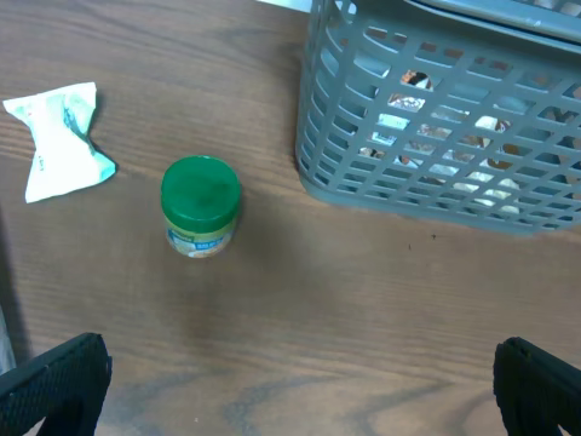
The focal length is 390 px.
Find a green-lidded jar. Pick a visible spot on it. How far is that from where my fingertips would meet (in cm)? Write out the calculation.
Where the fingertips would meet: pixel (298, 358), depth: about 9.5 cm
Green-lidded jar: pixel (199, 187), depth: about 33.1 cm
Ahead = object depth - fingertip depth = 33.1 - 9.5 = 23.6 cm
Right of the fingertips: about -8.6 cm
Down from the fingertips: about -6.0 cm
Total distance = sqrt(ahead^2 + right^2 + down^2) = sqrt(23.6^2 + (-8.6)^2 + (-6.0)^2) = 25.8 cm
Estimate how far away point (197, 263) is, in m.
0.384
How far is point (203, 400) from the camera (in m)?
0.331
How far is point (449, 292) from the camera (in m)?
0.437
